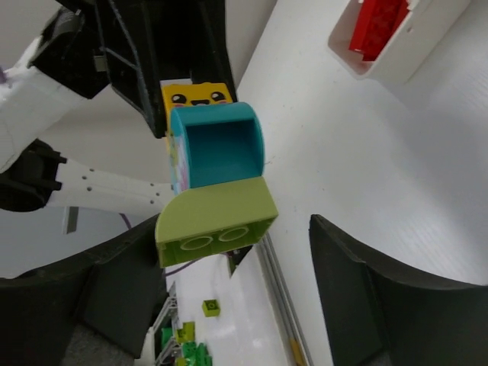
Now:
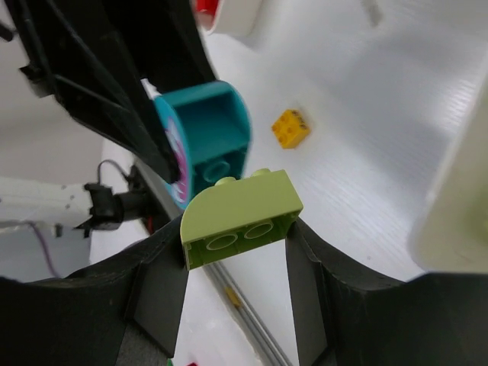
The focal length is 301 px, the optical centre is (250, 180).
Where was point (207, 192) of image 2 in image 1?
moved
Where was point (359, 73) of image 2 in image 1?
out of view
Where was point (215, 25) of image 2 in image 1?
[370, 71]
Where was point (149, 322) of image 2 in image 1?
on the gripper
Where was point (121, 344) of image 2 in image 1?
on the gripper
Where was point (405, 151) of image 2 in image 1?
out of view
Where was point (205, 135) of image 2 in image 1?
moved
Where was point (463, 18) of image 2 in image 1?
out of view
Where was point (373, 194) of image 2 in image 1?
out of view
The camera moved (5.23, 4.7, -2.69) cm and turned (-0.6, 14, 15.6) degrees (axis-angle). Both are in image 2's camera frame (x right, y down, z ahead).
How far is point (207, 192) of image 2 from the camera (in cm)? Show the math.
Match in image 1: it moved, so can't triangulate
Depth by eye ≈ 11.5 cm
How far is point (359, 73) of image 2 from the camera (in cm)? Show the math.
Match in image 1: out of view, so can't triangulate
Depth by eye ≈ 27.9 cm
